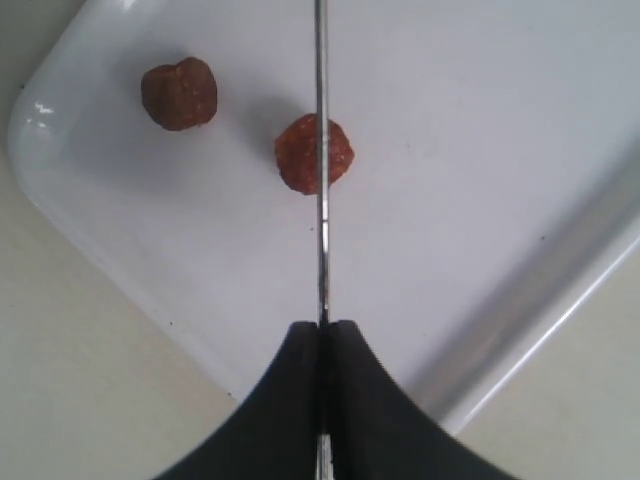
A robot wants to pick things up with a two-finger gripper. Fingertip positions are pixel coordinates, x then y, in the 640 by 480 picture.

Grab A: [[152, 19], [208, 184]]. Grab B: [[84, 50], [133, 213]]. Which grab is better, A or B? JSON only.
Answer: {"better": "A", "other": "misses"}

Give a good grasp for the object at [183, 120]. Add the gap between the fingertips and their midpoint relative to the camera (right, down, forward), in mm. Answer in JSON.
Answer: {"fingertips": [[157, 160], [218, 34]], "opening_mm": 49, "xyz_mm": [-46, -44, 176]}

